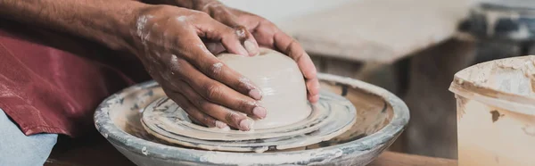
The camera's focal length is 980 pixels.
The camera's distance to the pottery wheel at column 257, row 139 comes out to 43.7 inches.
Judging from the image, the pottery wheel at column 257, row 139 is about 9.4 inches long.
